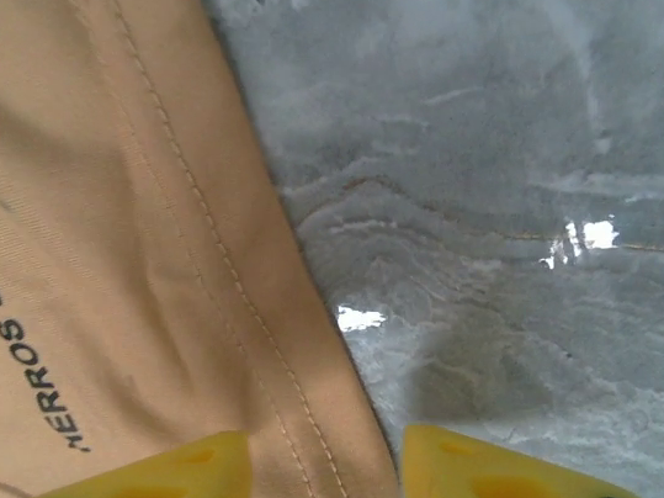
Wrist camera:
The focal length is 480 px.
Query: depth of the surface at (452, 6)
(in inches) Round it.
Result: 3 inches
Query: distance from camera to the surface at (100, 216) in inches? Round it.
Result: 3 inches
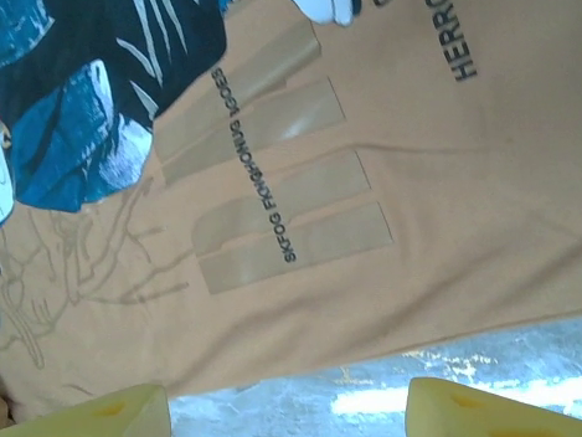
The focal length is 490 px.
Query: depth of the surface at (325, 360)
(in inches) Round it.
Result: 8 inches
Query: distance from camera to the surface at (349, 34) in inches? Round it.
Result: 7 inches
